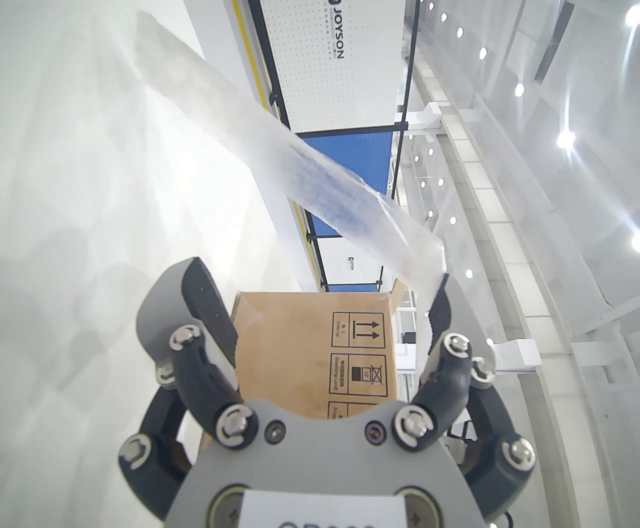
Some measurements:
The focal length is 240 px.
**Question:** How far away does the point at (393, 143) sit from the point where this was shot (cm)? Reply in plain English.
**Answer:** The point at (393, 143) appears at a camera distance of 234.2 centimetres.

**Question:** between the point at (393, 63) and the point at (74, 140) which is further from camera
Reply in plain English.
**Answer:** Of the point at (393, 63) and the point at (74, 140), the more distant from the viewpoint is the point at (393, 63).

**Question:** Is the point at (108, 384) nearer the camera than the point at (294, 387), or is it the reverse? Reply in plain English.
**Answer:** Comparing how far the point at (108, 384) and the point at (294, 387) are from the camera, the nearer is the point at (108, 384).

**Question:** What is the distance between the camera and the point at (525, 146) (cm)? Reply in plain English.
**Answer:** The camera sees the point at (525, 146) at a depth of 497.9 centimetres.

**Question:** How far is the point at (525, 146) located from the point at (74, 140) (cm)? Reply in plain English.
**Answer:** The real-world distance between the point at (525, 146) and the point at (74, 140) is approximately 708.7 centimetres.

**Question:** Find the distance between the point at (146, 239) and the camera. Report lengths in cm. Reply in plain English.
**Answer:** Looking through the camera, the point at (146, 239) is about 14.7 centimetres away.

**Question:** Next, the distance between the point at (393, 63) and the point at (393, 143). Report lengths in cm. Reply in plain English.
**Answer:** A string stretched from the point at (393, 63) to the point at (393, 143) would measure 75.1 centimetres.

